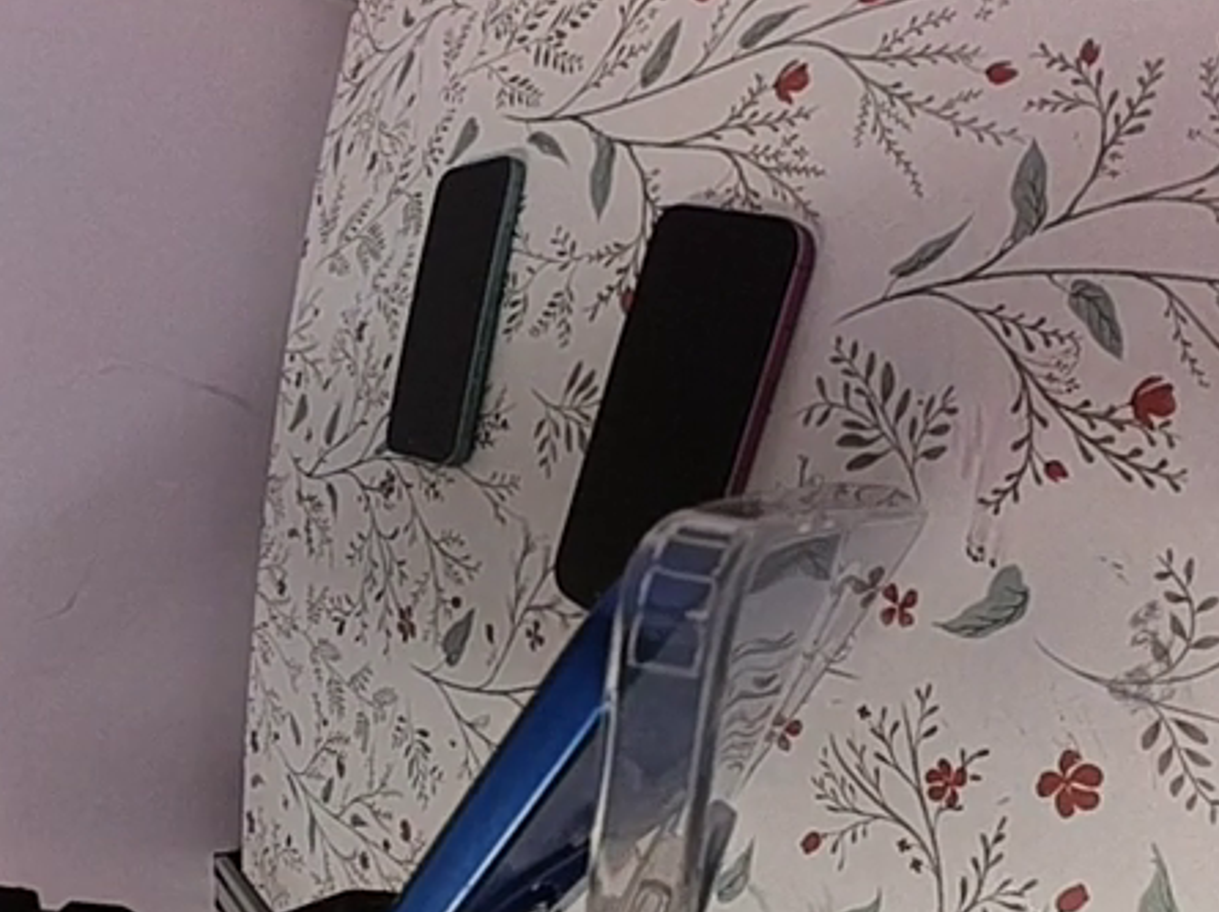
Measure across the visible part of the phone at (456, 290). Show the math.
Actual span ≈ 14.4 cm
Opposite edges: (425, 458), (481, 162)
Apparent span = √((481 - 425)² + (458 - 162)²) = 301 px
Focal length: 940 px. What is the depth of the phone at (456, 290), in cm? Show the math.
Depth = focal length · actual span / apparent span = 940 · 14.4 / 301 = 45.0 cm
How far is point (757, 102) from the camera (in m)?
0.297
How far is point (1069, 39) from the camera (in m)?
0.210
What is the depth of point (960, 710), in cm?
22.9
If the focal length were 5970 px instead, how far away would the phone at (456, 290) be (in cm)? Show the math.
Depth = focal length · actual span / apparent span = 5970 · 14.4 / 301 = 285.6 cm
